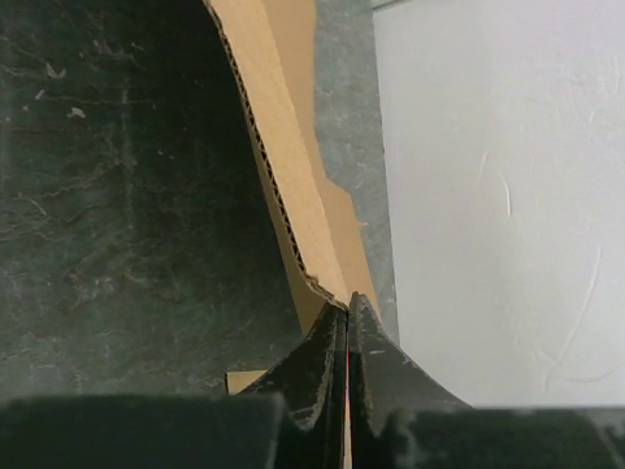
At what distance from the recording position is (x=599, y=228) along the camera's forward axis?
0.637 meters

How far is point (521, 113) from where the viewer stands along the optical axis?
70.5cm

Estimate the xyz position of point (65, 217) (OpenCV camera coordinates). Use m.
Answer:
(-0.139, -0.009, 0.300)

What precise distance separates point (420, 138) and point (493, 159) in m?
0.118

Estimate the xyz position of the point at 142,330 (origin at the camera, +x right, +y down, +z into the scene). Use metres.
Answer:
(-0.108, 0.062, 0.334)

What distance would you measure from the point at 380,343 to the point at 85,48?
30.2cm

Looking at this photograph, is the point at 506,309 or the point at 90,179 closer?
the point at 90,179

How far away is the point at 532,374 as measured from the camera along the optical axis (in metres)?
0.659

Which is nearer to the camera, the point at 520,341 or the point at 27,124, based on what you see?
the point at 27,124

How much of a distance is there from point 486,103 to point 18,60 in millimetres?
614

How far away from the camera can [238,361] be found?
409 mm

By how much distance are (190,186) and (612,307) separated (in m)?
0.542

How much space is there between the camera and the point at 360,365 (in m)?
0.094

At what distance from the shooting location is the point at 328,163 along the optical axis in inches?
23.30

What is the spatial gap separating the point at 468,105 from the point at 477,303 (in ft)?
0.959

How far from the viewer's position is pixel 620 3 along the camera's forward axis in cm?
65.4

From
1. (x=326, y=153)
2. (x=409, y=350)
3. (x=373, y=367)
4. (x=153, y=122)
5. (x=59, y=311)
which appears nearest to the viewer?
(x=373, y=367)

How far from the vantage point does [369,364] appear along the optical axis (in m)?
0.093

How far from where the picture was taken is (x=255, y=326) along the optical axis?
434 mm

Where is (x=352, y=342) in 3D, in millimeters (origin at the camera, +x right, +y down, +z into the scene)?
(9, 23, 108)

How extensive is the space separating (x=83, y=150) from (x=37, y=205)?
0.156ft

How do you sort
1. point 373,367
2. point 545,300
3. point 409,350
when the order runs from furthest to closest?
point 409,350
point 545,300
point 373,367

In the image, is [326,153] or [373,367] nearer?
[373,367]
